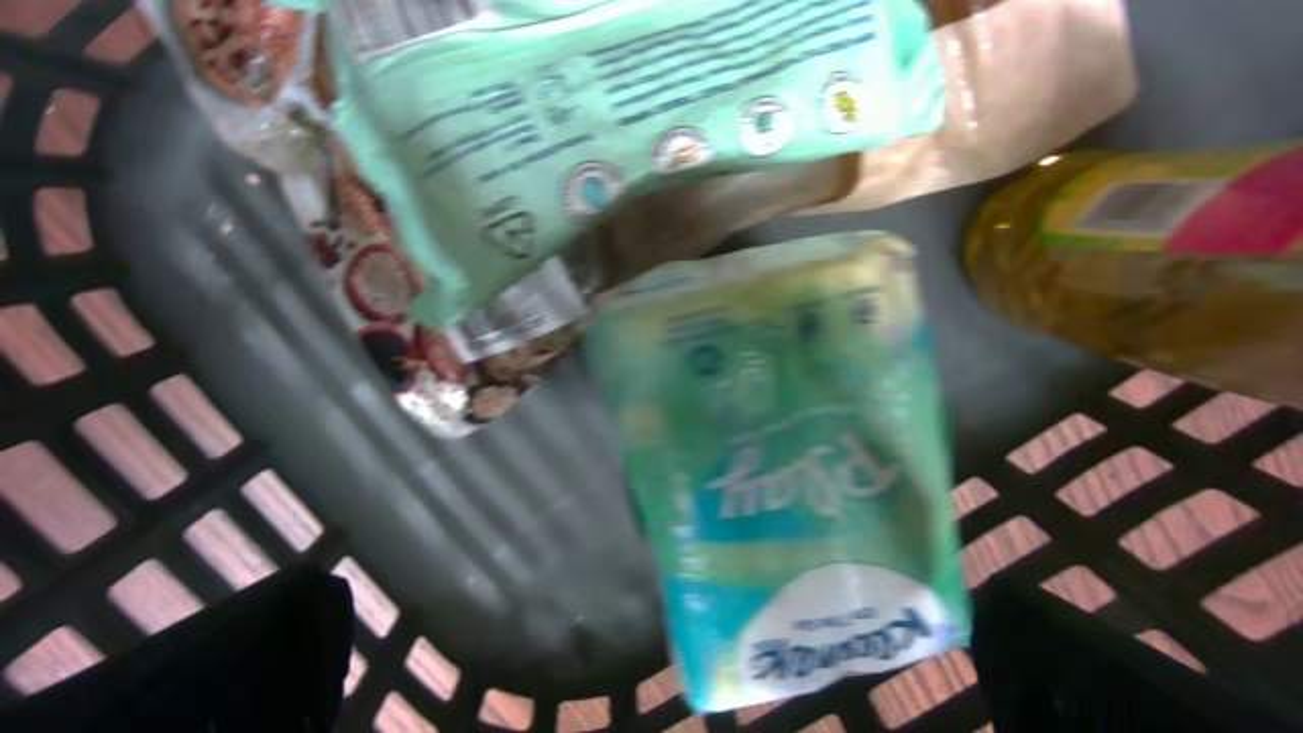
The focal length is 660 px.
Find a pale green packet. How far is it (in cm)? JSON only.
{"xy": [762, 347], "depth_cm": 9.8}
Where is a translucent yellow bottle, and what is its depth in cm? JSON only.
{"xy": [1132, 251], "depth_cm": 14.4}
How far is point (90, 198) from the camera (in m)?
0.174
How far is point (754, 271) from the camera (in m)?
0.101
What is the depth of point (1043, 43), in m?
0.170
